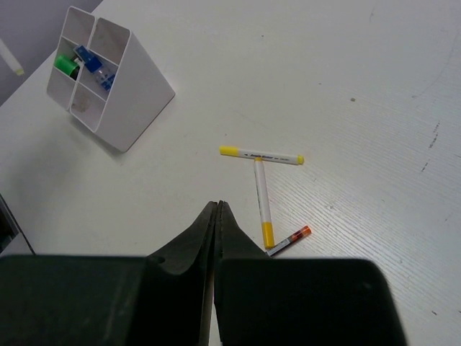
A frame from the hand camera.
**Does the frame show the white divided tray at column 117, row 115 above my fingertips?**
yes

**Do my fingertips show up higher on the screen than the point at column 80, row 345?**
yes

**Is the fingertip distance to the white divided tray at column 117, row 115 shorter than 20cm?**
no

